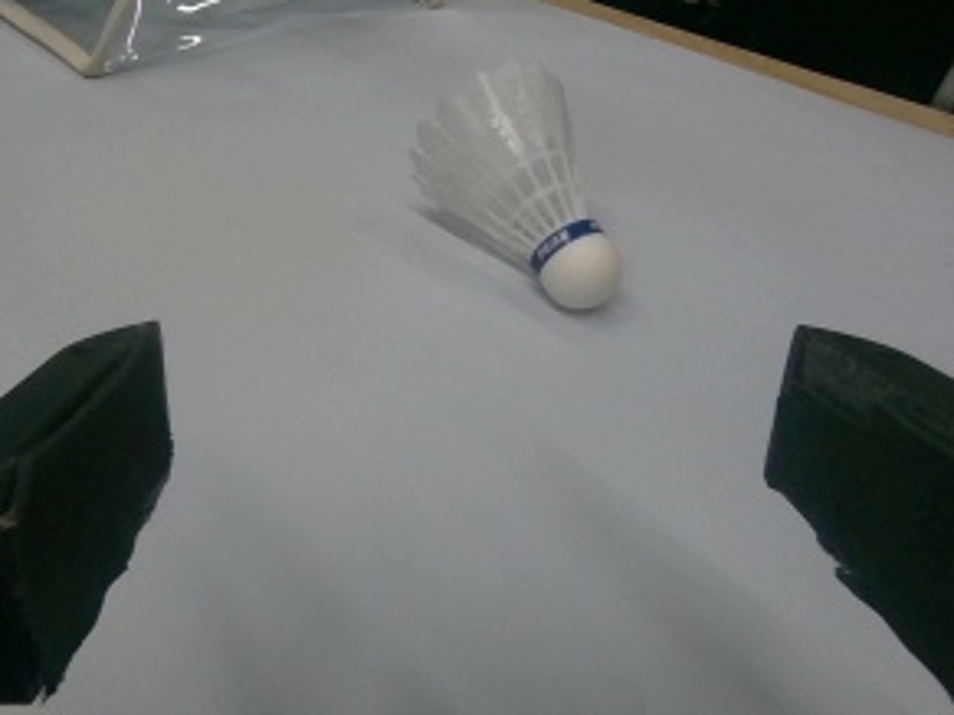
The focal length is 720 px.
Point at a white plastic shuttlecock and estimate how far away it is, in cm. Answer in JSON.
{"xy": [496, 162], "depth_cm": 23.3}
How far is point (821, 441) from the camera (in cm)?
8.0
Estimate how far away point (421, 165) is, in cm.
25.3
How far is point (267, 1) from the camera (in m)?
0.464
